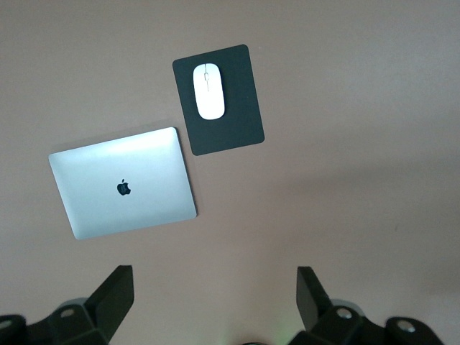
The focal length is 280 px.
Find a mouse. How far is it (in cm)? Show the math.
Position in the image: (206, 73)
Edge pixels: (204, 63), (212, 119)
Size in pixels = sqrt((212 - 204)^2 + (119 - 63)^2) = 57 px
Real size: about 11.6 cm
Distance = focal length * real size / size in pixels = 280 * 11.6 / 57 = 57.0 cm
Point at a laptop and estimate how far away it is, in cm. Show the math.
Position in the image: (125, 183)
Edge pixels: (62, 199), (185, 171)
Size in pixels = sqrt((185 - 62)^2 + (199 - 171)^2) = 126 px
Real size: about 30.5 cm
Distance = focal length * real size / size in pixels = 280 * 30.5 / 126 = 67.8 cm
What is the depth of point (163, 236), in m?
0.667
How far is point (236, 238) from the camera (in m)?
0.661
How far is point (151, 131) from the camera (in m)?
0.620
